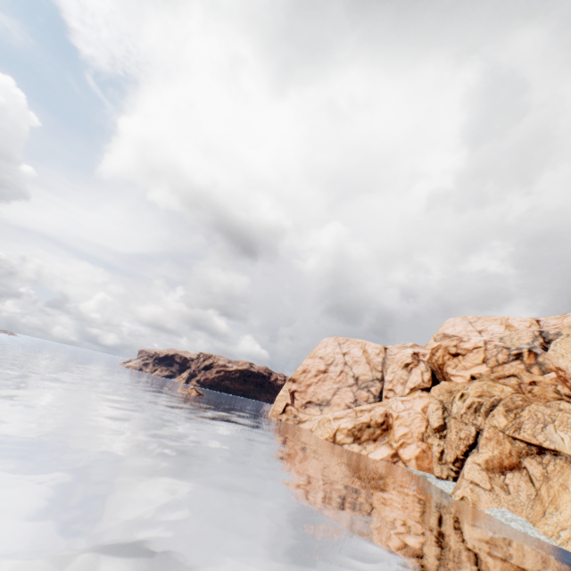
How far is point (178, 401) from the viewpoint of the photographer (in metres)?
61.7

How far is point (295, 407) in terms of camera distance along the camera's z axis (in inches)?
3142

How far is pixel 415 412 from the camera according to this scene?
176 ft

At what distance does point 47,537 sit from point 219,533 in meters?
7.34

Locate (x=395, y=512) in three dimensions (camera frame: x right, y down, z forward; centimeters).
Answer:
(908, 1870, 2352)

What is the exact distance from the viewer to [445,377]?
58531 mm

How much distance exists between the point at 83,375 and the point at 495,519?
268 feet

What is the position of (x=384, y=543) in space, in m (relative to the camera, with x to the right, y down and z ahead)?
(6.11, 15.86, 17.53)

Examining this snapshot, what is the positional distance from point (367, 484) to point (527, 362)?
41929 millimetres

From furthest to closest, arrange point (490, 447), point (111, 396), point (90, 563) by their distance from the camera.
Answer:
point (111, 396) > point (490, 447) > point (90, 563)

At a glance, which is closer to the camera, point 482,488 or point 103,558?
point 103,558

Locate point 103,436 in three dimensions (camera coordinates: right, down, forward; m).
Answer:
(-16.39, 13.65, 25.77)

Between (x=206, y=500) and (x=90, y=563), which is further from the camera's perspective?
(x=206, y=500)

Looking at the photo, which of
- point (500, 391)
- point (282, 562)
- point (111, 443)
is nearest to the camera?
point (282, 562)

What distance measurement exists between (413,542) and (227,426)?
32295 mm

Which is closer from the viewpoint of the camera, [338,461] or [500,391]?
[338,461]

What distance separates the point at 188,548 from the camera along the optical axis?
12.7 meters

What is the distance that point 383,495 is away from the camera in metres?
27.5

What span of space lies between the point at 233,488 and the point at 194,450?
9.03m

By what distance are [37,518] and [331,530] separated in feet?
50.8

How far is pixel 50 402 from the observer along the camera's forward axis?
1335 inches

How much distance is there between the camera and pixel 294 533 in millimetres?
16219

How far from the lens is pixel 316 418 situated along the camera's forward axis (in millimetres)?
69000
